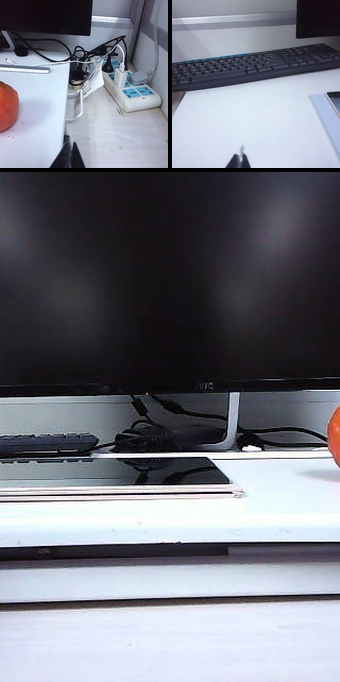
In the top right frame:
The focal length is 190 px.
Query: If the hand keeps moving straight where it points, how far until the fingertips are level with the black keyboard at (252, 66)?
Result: The black keyboard at (252, 66): 32.6 centimetres.
